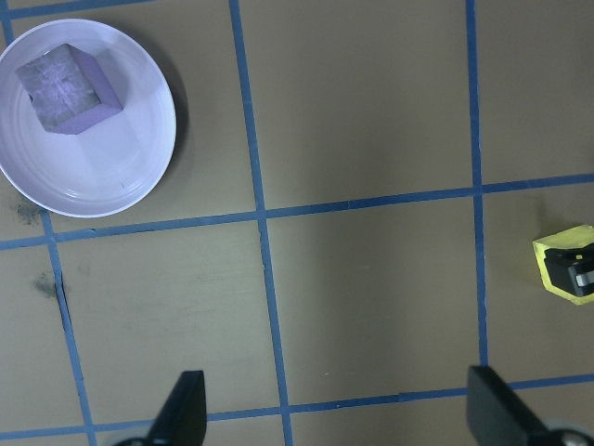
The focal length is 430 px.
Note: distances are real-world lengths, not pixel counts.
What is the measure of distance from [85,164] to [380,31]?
0.348 metres

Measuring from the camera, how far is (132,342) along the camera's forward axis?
507mm

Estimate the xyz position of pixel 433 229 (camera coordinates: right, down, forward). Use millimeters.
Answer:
(148, 11, 484)

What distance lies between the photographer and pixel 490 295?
49.6 cm

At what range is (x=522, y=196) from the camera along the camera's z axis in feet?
1.566

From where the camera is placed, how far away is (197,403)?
13.4cm

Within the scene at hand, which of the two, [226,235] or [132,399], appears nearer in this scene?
[226,235]

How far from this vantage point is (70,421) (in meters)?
0.524

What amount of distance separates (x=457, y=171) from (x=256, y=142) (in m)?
0.223

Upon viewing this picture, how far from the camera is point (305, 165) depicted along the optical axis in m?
0.473

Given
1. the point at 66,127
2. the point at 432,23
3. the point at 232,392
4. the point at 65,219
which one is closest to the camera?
the point at 66,127

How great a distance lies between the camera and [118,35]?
0.436 meters

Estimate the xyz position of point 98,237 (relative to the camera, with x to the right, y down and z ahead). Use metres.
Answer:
(-0.231, 0.019, 0.487)

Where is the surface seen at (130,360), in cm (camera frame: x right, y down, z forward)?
(-20.5, 16.8, 51.1)

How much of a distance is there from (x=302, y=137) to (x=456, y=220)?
196 millimetres

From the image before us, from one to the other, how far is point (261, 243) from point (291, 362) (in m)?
0.149

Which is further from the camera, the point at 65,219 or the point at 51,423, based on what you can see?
the point at 51,423

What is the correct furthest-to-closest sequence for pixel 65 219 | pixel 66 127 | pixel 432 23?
pixel 65 219 → pixel 432 23 → pixel 66 127

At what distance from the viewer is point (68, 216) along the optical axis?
48.4 centimetres

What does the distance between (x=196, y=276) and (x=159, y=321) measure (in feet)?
0.236

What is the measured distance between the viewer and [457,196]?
0.478 metres

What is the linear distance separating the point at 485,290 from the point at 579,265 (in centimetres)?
11.4

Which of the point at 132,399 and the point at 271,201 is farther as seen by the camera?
the point at 132,399
